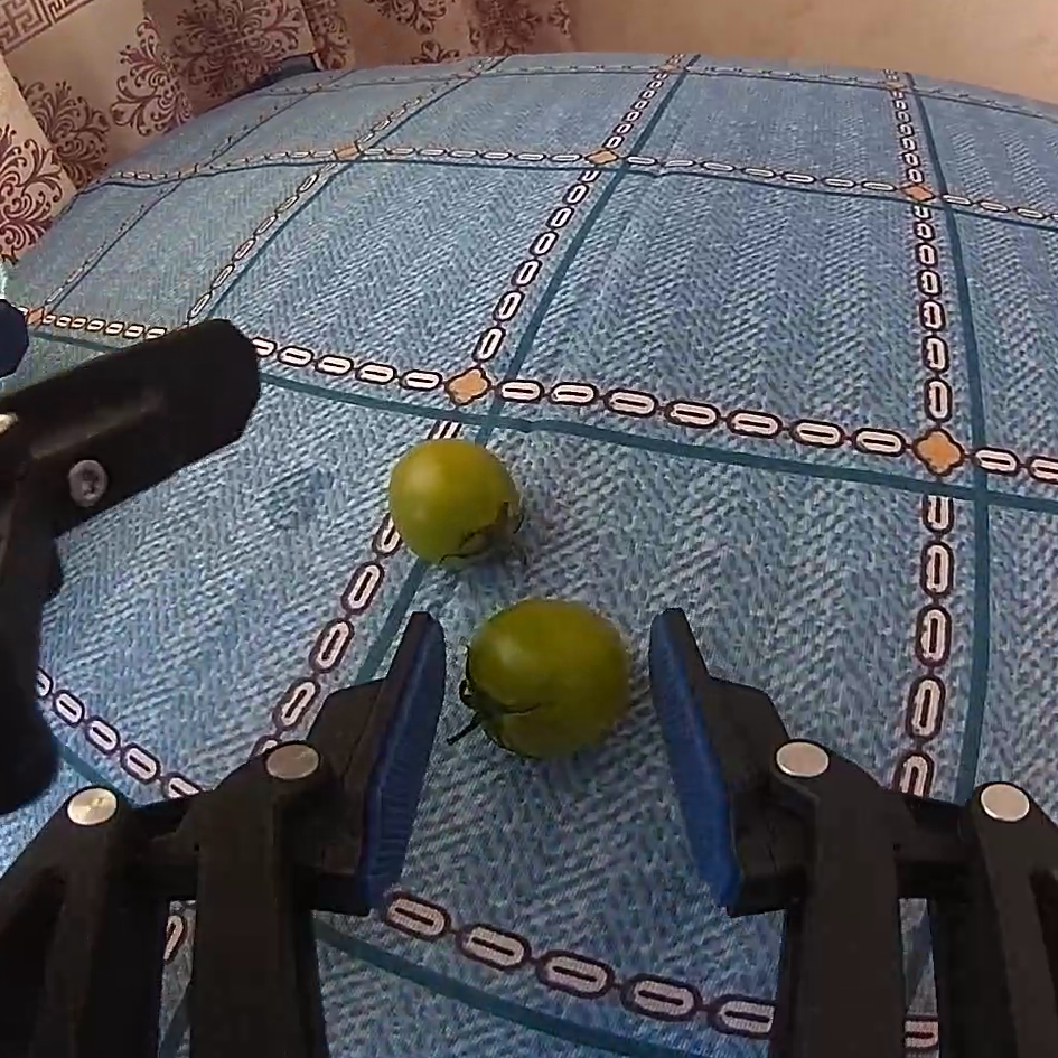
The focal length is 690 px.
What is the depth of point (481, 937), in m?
0.10
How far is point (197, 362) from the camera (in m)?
0.09
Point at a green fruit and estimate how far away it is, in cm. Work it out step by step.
Position in the image: (543, 687)
Opposite edges: (466, 678), (628, 678)
Size in the image = 628 − 466 = 162 px
Real size ≈ 2.9 cm
Depth = focal length × real size ÷ size in the image = 690 × 2.9 ÷ 162 = 12.4 cm
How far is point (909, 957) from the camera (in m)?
0.09
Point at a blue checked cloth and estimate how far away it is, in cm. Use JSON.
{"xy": [1010, 436], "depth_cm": 14.9}
